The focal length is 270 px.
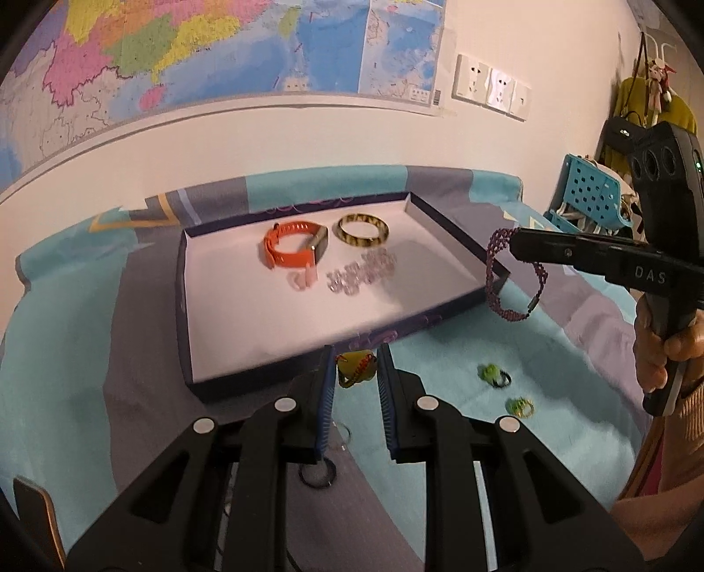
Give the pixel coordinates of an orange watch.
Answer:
(293, 248)

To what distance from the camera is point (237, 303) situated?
0.22 metres

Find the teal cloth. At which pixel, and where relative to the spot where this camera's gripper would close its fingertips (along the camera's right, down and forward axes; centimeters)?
(462, 352), offset (9.1, 2.3, 7.8)

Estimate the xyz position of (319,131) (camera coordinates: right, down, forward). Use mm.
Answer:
(-48, -212, 333)

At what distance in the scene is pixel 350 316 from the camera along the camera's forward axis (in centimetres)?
22.4

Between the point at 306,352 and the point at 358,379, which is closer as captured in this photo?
the point at 358,379

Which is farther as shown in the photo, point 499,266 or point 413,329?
point 499,266

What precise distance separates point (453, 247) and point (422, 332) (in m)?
0.14

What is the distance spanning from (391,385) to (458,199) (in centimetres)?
49.3

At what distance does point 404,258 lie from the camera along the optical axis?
0.29 meters

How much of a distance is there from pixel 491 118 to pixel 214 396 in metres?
0.62

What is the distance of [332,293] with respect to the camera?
0.24 m

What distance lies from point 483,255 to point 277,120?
306 mm

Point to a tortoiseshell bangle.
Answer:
(363, 229)

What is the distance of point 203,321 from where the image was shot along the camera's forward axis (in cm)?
19.9

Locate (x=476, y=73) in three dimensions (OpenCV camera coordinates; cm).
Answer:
(22.1, -37.8, 33.9)

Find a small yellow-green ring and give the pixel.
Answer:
[354, 374]

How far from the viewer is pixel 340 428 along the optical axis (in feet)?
0.51

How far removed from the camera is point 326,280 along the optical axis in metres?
0.25

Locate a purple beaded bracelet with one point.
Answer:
(513, 281)

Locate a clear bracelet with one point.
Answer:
[361, 275]

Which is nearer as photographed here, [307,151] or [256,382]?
[256,382]

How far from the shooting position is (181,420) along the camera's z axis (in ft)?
0.45
